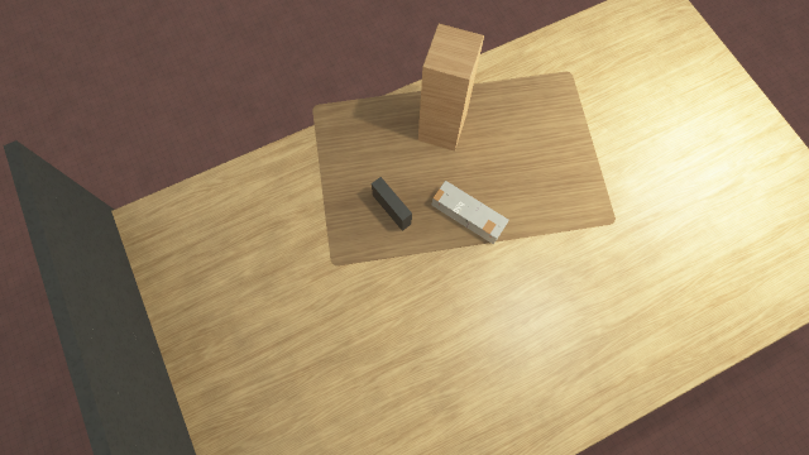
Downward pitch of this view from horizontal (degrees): 71
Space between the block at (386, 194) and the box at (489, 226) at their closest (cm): 5.6
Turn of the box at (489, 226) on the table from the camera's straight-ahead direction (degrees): 57
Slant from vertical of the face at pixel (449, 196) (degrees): 90
